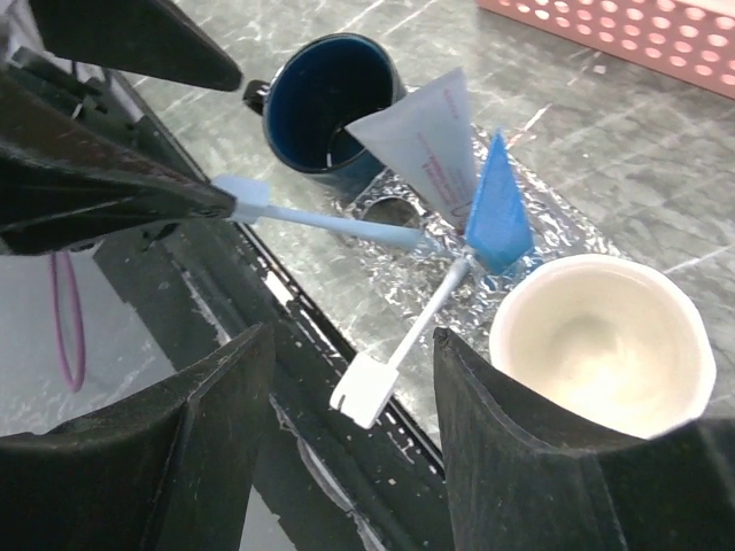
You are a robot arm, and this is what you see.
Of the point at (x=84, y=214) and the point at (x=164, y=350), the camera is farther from the point at (x=164, y=350).
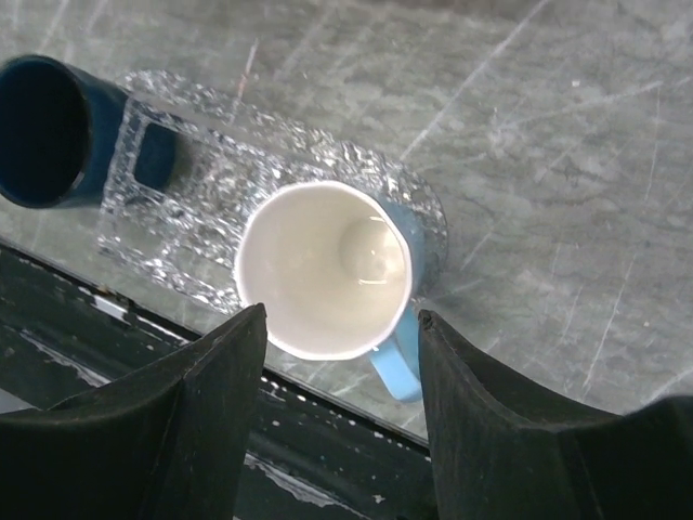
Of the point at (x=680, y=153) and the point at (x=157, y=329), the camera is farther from the point at (x=157, y=329).
